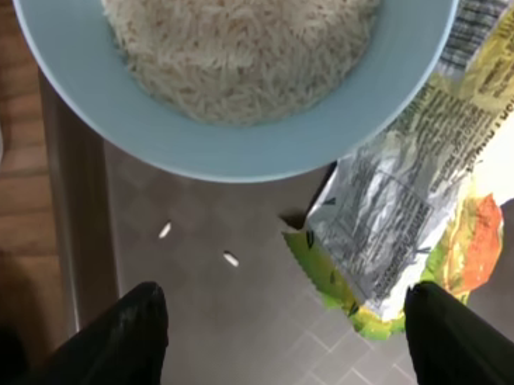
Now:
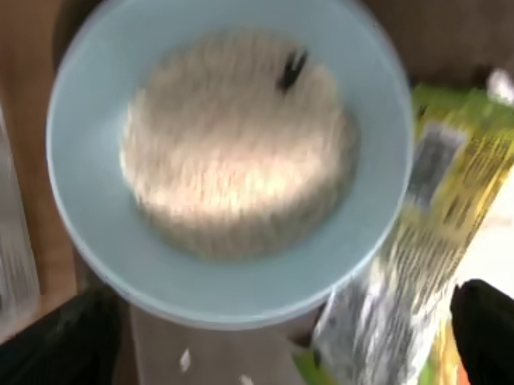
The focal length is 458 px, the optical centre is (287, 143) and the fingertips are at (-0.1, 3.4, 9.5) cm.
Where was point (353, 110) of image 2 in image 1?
out of view
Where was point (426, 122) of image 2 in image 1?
out of view
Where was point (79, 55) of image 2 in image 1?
out of view
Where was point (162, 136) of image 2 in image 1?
out of view
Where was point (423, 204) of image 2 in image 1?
[455, 72]
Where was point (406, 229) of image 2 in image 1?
[432, 99]
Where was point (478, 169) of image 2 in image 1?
out of view
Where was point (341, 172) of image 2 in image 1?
[358, 36]
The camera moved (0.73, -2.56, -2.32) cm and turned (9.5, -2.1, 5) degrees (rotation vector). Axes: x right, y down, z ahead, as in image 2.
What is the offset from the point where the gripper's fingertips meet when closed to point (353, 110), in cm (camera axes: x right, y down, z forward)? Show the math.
In image 1: out of view, so can't triangulate
Depth by eye ≈ 18.7 cm
Right of the camera = (x - centre x) × depth / focal length = (353 - 287) × 18.7 / 458 = 2.7 cm
Down from the camera = (y - centre y) × depth / focal length = (110 - 143) × 18.7 / 458 = -1.3 cm
Offset = (right, down, depth) - fingertips = (2.7, -1.3, 18.7) - (-0.1, 3.4, 9.5) = (2.8, -4.7, 9.2) cm
Between the fingers? no
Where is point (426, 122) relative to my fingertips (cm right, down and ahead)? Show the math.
In image 1: out of view, so can't triangulate
Depth by eye ≈ 17.7 cm
Right of the camera = (x - centre x) × depth / focal length = (426 - 287) × 17.7 / 458 = 5.4 cm
Down from the camera = (y - centre y) × depth / focal length = (122 - 143) × 17.7 / 458 = -0.8 cm
Offset = (right, down, depth) - fingertips = (5.4, -0.8, 17.7) - (-0.1, 3.4, 9.5) = (5.5, -4.2, 8.2) cm
Between the fingers? no
